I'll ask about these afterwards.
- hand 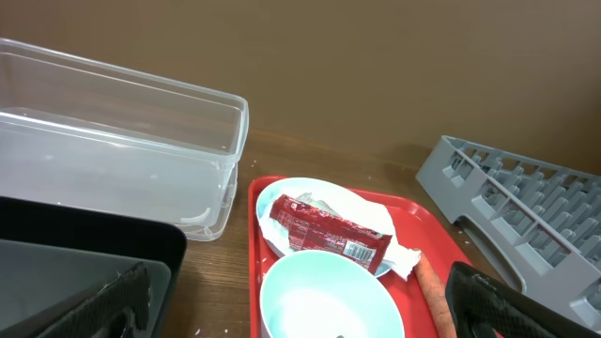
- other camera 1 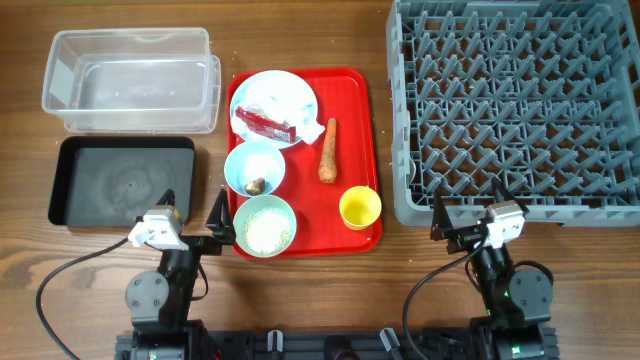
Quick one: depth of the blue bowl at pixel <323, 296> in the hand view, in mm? I'd say 293 mm.
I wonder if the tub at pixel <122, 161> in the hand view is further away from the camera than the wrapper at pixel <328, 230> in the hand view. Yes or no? No
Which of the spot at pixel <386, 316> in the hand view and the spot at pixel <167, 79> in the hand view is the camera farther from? Probably the spot at pixel <167, 79> in the hand view.
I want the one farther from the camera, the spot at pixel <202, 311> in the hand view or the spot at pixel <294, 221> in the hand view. That's the spot at pixel <294, 221> in the hand view.
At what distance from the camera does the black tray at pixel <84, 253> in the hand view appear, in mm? Around 270 mm.
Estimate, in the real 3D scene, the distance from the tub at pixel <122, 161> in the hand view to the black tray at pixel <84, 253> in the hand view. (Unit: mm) I get 90 mm.
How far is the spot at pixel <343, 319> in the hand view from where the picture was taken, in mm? Approximately 281 mm.
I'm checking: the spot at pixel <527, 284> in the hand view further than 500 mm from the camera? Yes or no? No
